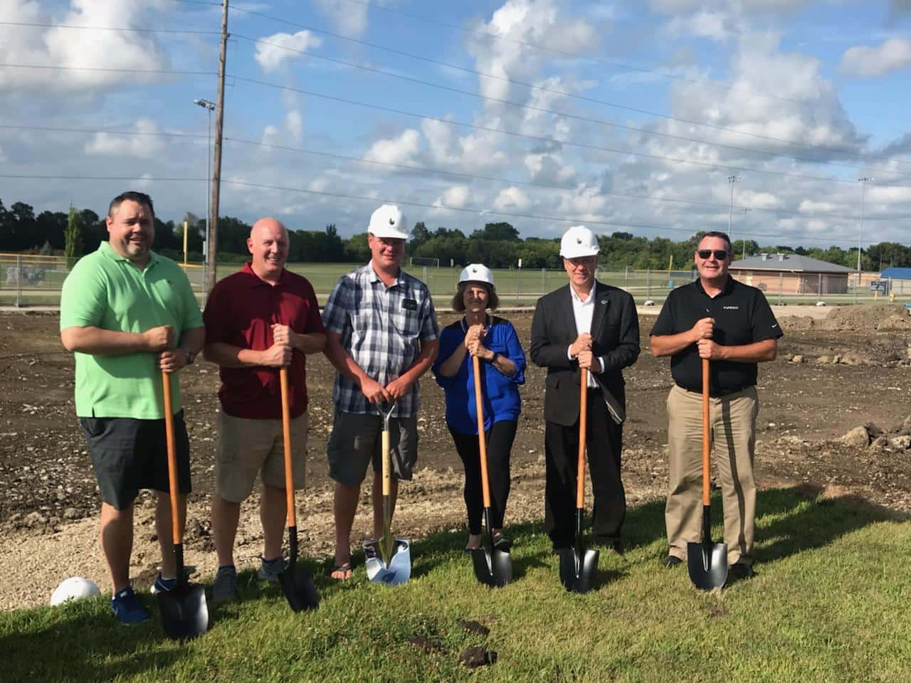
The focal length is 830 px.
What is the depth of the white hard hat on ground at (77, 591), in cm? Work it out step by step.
Endpoints: (49, 600), (99, 589)
Real size: about 30.9 cm
Apparent size = sqrt((99 - 49)^2 + (600 - 589)^2) = 51 px
Distance from the camera = focal length * real size / apparent size = 830 * 30.9 / 51 = 502.9 cm
